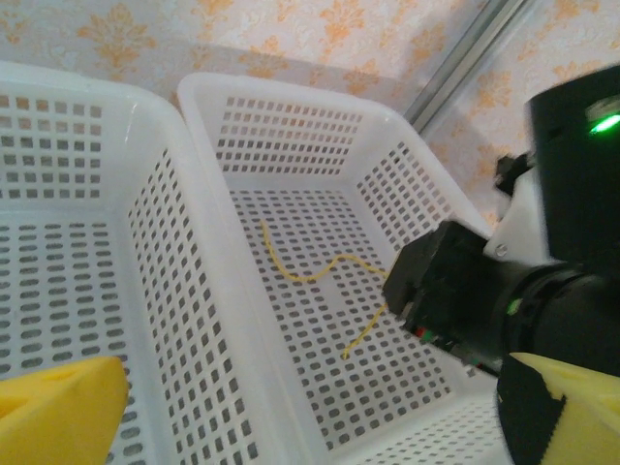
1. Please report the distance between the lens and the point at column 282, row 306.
0.332 m
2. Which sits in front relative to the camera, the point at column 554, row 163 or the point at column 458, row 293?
the point at column 554, row 163
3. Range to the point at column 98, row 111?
0.265 m
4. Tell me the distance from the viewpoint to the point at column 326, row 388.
0.305 m
